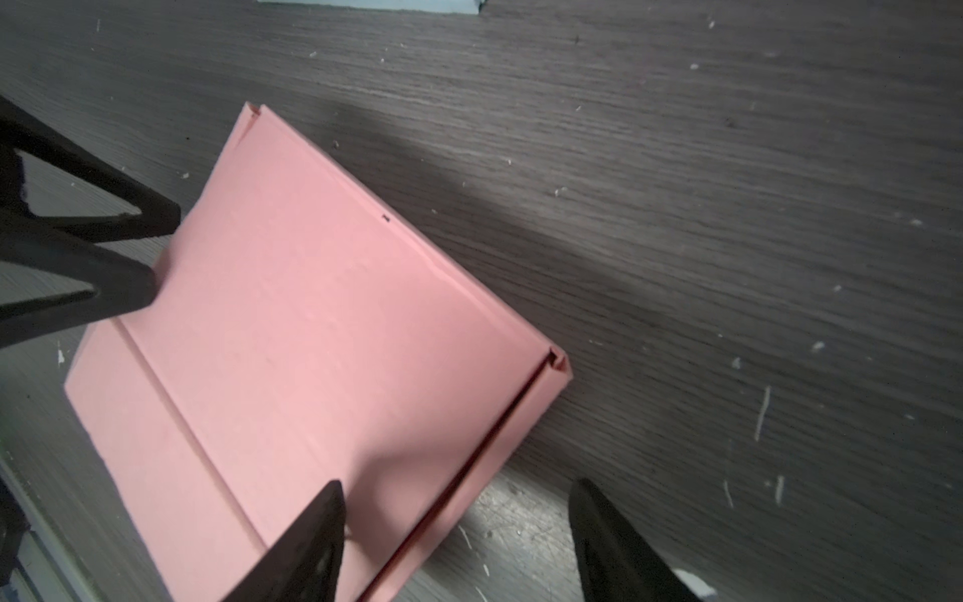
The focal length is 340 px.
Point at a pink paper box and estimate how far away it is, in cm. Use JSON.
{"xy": [319, 356], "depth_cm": 11.1}
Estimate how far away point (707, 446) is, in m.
0.112
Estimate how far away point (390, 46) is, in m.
0.166
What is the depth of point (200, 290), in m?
0.134
